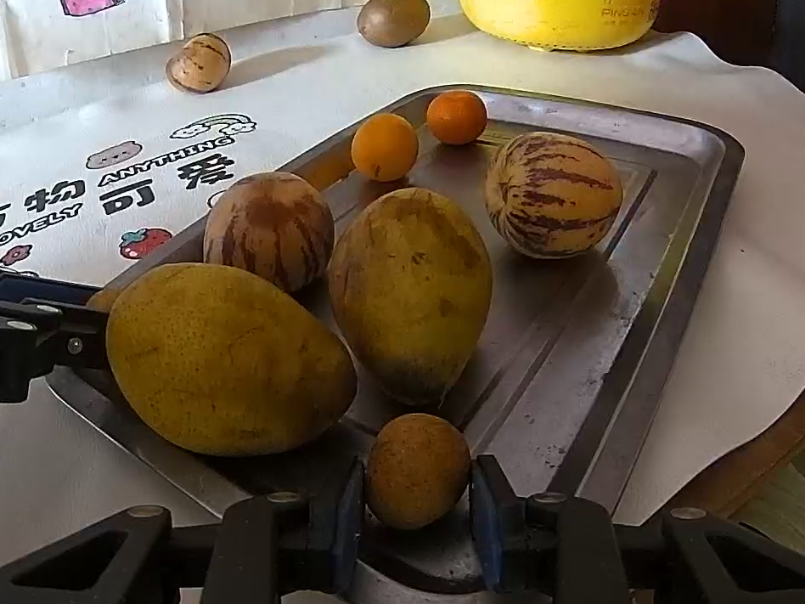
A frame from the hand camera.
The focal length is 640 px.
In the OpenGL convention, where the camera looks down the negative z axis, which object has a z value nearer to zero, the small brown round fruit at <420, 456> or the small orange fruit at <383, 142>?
the small brown round fruit
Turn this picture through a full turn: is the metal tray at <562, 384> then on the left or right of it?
right
